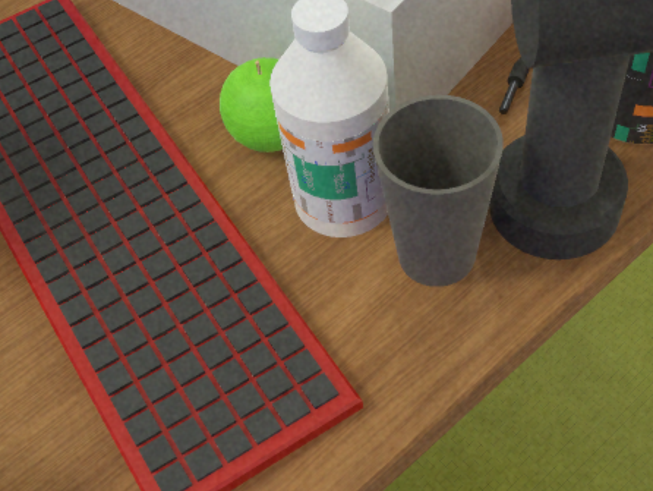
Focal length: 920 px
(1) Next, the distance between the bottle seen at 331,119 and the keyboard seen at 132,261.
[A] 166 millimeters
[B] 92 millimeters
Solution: [A] 166 millimeters
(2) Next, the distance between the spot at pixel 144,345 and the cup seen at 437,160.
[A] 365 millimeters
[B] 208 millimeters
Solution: [B] 208 millimeters
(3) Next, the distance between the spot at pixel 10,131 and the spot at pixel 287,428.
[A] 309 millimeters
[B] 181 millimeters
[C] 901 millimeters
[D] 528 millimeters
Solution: [A] 309 millimeters
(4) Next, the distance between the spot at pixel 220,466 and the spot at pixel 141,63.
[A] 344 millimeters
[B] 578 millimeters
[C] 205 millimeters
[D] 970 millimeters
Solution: [A] 344 millimeters
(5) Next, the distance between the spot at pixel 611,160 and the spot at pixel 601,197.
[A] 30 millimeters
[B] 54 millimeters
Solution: [A] 30 millimeters
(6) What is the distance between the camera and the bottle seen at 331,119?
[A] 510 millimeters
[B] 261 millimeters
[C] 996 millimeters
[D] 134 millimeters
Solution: [A] 510 millimeters
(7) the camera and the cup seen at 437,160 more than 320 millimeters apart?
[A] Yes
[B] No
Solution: [A] Yes
